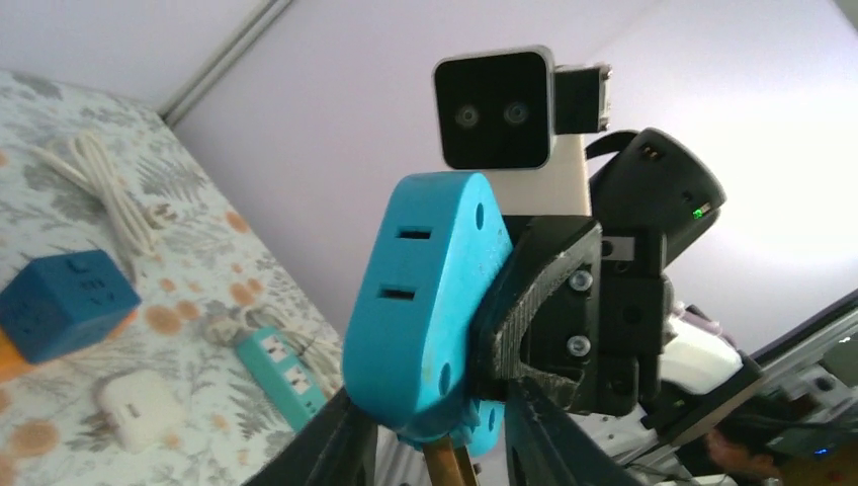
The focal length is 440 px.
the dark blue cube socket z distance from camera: 12 in
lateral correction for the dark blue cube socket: left
